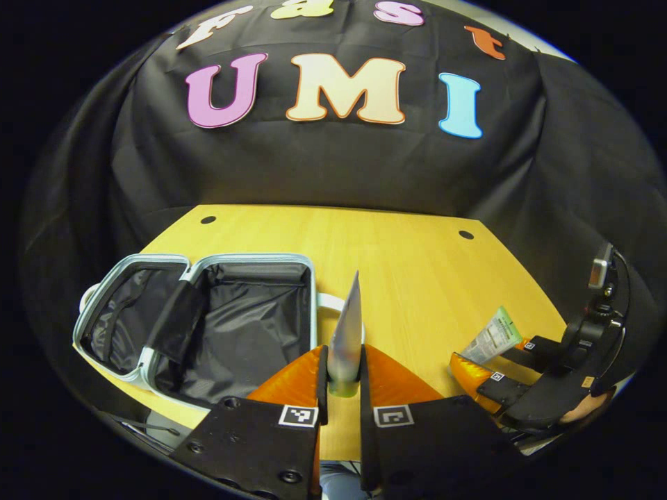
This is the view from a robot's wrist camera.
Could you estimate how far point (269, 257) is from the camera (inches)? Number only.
14.8
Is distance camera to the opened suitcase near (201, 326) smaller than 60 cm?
yes
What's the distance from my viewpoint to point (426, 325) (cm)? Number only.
34.0
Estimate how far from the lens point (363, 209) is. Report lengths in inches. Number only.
29.4
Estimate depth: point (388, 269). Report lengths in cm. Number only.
47.4
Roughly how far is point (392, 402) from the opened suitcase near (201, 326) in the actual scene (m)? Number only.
0.349
